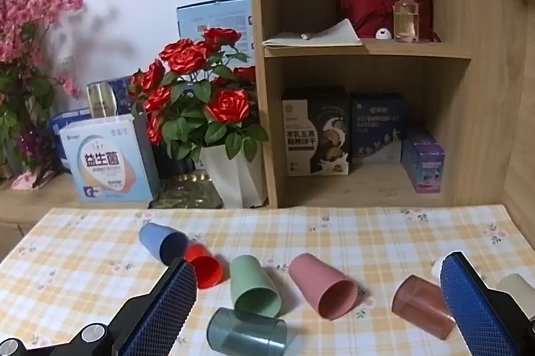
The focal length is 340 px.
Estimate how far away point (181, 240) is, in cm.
59.2
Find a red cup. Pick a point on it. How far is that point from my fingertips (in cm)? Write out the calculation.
Where the fingertips would meet: pixel (318, 266), depth ≈ 12.9 cm
Red cup: pixel (325, 288), depth ≈ 45.4 cm
Forward = object depth − fingertip depth = 45.4 − 12.9 = 32.5 cm
Right of the fingertips ≈ 1.3 cm
Down from the fingertips ≈ 12.3 cm
Straight-line distance = √(forward² + right² + down²) = √(32.5² + 1.3² + 12.3²) = 34.8 cm
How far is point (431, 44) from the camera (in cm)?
62.0
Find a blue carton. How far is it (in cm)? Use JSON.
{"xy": [377, 115], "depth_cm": 95.1}
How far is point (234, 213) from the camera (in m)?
0.754
